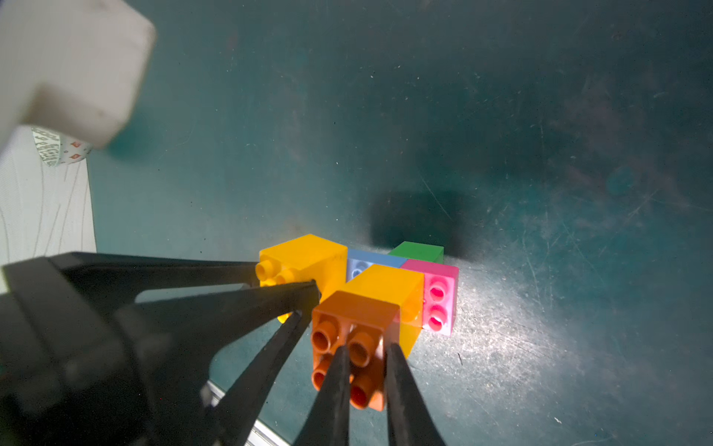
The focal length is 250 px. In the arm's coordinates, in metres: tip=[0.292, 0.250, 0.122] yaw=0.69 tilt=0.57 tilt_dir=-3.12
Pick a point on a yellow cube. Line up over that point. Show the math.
Yellow cube: at (305, 259)
Spot straight below the gripper: (362, 362)
Offset right in the image: about -0.049 m
Offset up in the image: about 0.026 m
Image right, in the arm's axes = (cos(yaw), sin(yaw)) = (cos(0.69), sin(0.69)) = (0.771, 0.637)
Image up, in the arm's axes = (-sin(yaw), cos(yaw)) = (-0.637, 0.771)
Move = offset right * image right + offset up * image up = -0.049 * (0.771, 0.637) + 0.026 * (-0.637, 0.771) = (-0.054, -0.011) m
Goal = tip + move = (0.292, 0.250) + (-0.054, -0.011) = (0.238, 0.239) m
Length of the move = sqrt((-0.054)^2 + (-0.011)^2) = 0.055 m
Already lined up (within 0.02 m)? 0.055 >= 0.02, so no
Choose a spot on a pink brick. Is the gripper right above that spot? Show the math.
Pink brick: at (439, 274)
Spot straight below the gripper: (362, 362)
Offset right in the image: about 0.019 m
Offset up in the image: about 0.021 m
Image right, in the arm's axes = (cos(yaw), sin(yaw)) = (cos(0.69), sin(0.69)) = (0.771, 0.637)
Image up, in the arm's axes = (-sin(yaw), cos(yaw)) = (-0.637, 0.771)
Move = offset right * image right + offset up * image up = 0.019 * (0.771, 0.637) + 0.021 * (-0.637, 0.771) = (0.001, 0.028) m
Goal = tip + move = (0.292, 0.250) + (0.001, 0.028) = (0.293, 0.278) m
Length of the move = sqrt(0.001^2 + 0.028^2) = 0.028 m
Lined up (within 0.02 m)? 0.028 >= 0.02, so no
